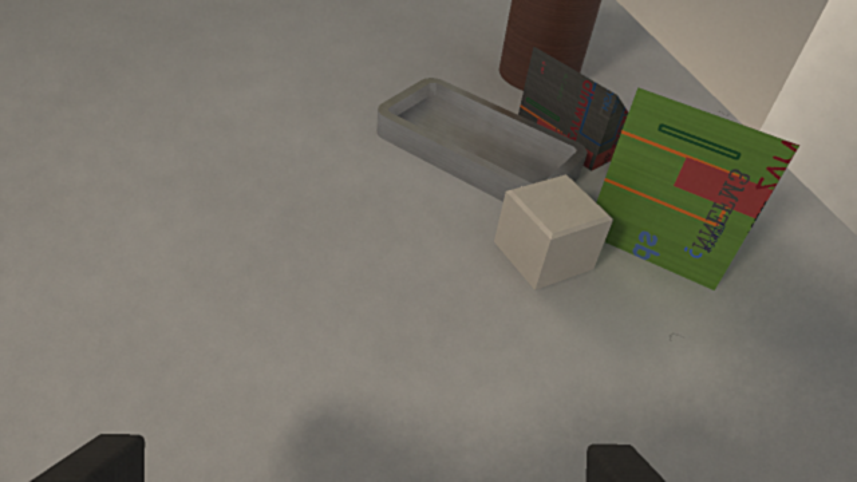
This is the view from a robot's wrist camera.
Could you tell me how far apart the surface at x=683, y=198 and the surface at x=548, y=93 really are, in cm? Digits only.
10.0
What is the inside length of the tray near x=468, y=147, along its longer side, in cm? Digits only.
8.7
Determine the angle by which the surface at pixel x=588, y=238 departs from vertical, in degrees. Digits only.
0
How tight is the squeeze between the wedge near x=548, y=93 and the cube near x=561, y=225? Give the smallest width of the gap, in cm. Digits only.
5.2
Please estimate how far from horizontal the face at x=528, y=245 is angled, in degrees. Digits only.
90
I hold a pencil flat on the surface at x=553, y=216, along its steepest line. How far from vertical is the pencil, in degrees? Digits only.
90
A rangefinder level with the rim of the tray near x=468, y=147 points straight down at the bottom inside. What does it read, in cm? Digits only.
0.8
